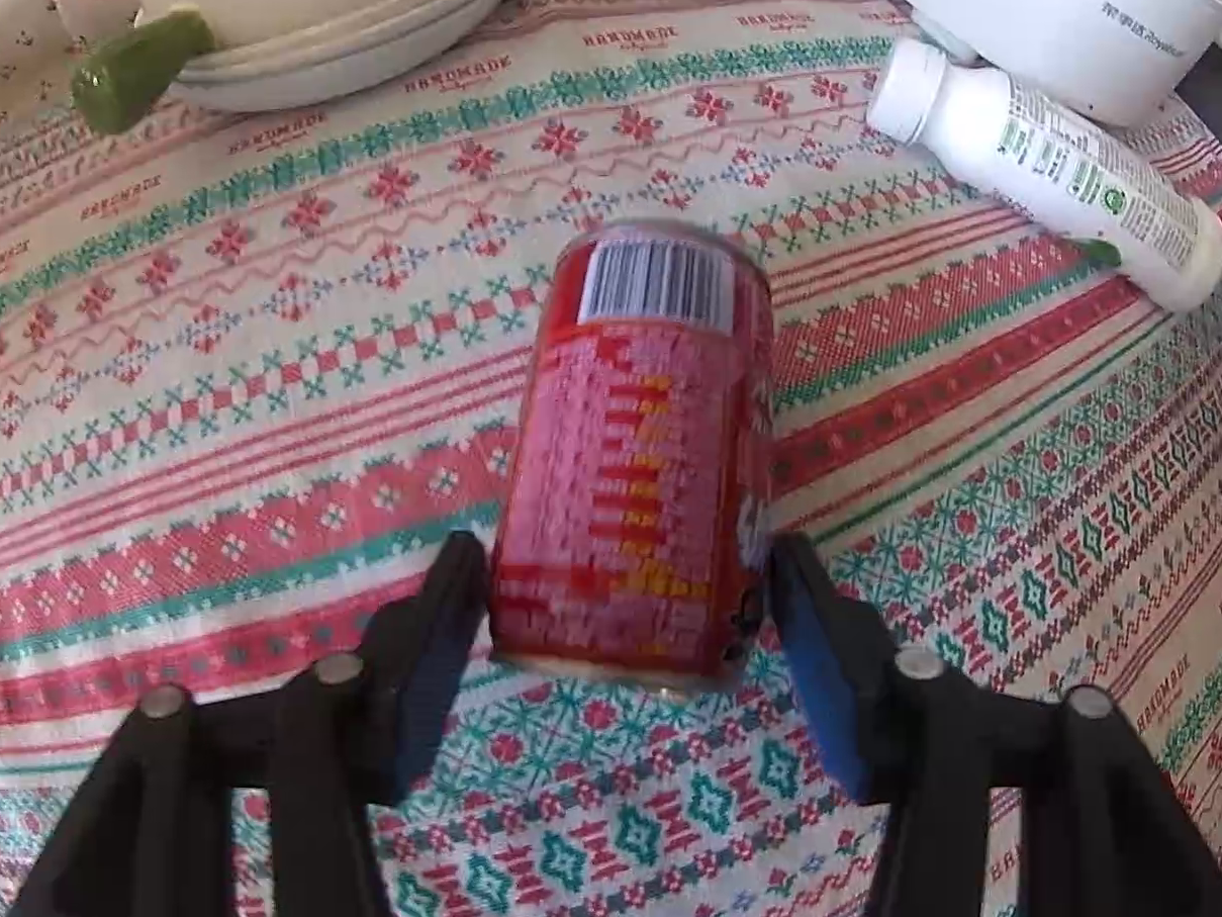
What would you say the width of the red drink can at 632,541 is, in cm? Number only.
4.7
I'm wondering how far the white bottle at 992,130 is from the striped patterned cloth at 188,386. (Unit: cm) Number only.
29.1
